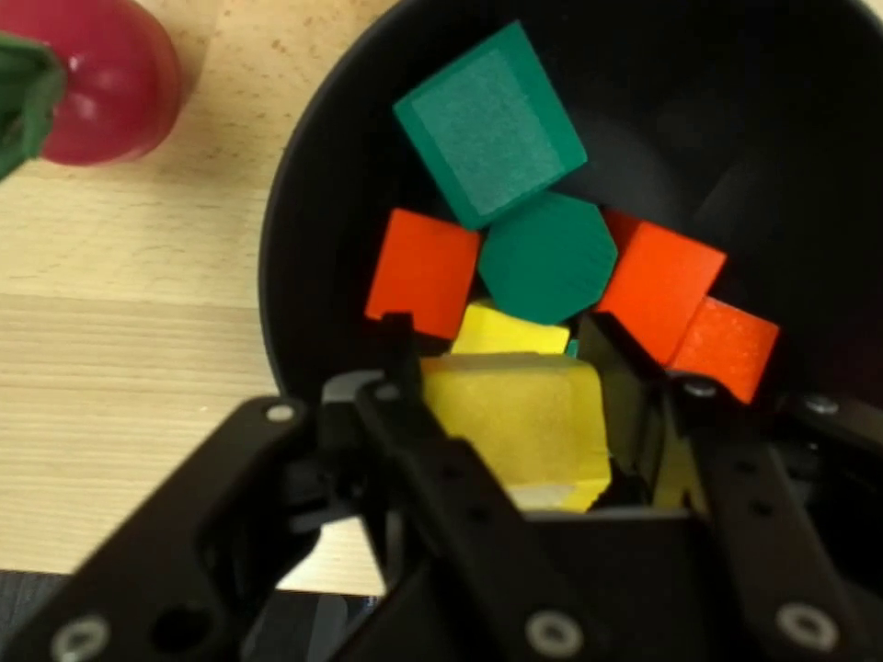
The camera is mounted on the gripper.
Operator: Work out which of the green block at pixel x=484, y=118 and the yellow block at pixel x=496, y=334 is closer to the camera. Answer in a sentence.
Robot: Of the green block at pixel x=484, y=118 and the yellow block at pixel x=496, y=334, the one in front from the camera's view is the green block.
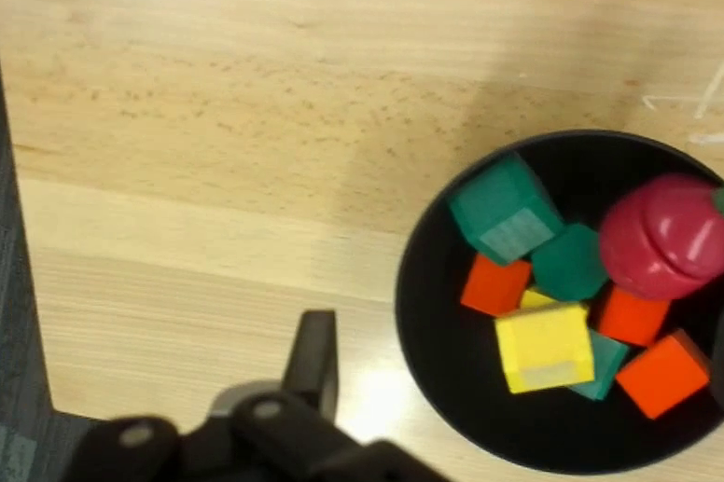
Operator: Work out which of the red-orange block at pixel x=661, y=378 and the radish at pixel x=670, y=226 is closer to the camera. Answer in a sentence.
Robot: Of the red-orange block at pixel x=661, y=378 and the radish at pixel x=670, y=226, the one in front from the camera's view is the radish.
